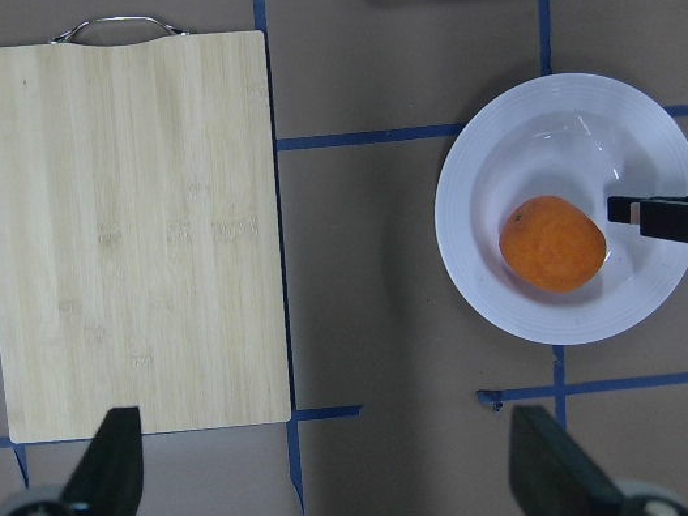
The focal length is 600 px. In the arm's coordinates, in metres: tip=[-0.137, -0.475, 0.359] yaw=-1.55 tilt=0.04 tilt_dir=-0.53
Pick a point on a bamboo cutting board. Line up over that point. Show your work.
Bamboo cutting board: pixel (129, 183)
Going straight down, the gripper lands at: (280, 240)
Offset right in the image ≈ -0.126 m
Offset up in the image ≈ 0.051 m
Image right, in the arm's axes = (cos(yaw), sin(yaw)) = (cos(-1.55), sin(-1.55)) = (0.021, -1.000)
Image up, in the arm's axes = (-sin(yaw), cos(yaw)) = (1.000, 0.021)
Move = offset right × image right + offset up × image up = -0.126 × (0.021, -1.000) + 0.051 × (1.000, 0.021) = (0.048, 0.127) m
Target = tip + move = (-0.137, -0.475) + (0.048, 0.127) = (-0.089, -0.348) m
Distance to move = √(0.048² + 0.127²) = 0.136 m
Already lined up (within 0.02 m)? 0.136 ≥ 0.02, so no
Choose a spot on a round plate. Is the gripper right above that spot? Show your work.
Round plate: pixel (581, 137)
Going straight down, the gripper lands at: (280, 240)
Offset right in the image ≈ 0.255 m
Offset up in the image ≈ 0.085 m
Image right, in the arm's axes = (cos(yaw), sin(yaw)) = (cos(-1.55), sin(-1.55)) = (0.021, -1.000)
Image up, in the arm's axes = (-sin(yaw), cos(yaw)) = (1.000, 0.021)
Move = offset right × image right + offset up × image up = 0.255 × (0.021, -1.000) + 0.085 × (1.000, 0.021) = (0.090, -0.253) m
Target = tip + move = (-0.137, -0.475) + (0.090, -0.253) = (-0.047, -0.728) m
Distance to move = √(0.090² + (-0.253)²) = 0.269 m
Lined up (within 0.02 m)? 0.269 ≥ 0.02, so no
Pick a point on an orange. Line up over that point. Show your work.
Orange: pixel (552, 244)
Going straight down, the gripper lands at: (280, 240)
Offset right in the image ≈ 0.209 m
Offset up in the image ≈ 0.001 m
Image right, in the arm's axes = (cos(yaw), sin(yaw)) = (cos(-1.55), sin(-1.55)) = (0.021, -1.000)
Image up, in the arm's axes = (-sin(yaw), cos(yaw)) = (1.000, 0.021)
Move = offset right × image right + offset up × image up = 0.209 × (0.021, -1.000) + 0.001 × (1.000, 0.021) = (0.005, -0.209) m
Target = tip + move = (-0.137, -0.475) + (0.005, -0.209) = (-0.132, -0.684) m
Distance to move = √(0.005² + (-0.209)²) = 0.209 m
Already lined up (within 0.02 m)? 0.209 ≥ 0.02, so no
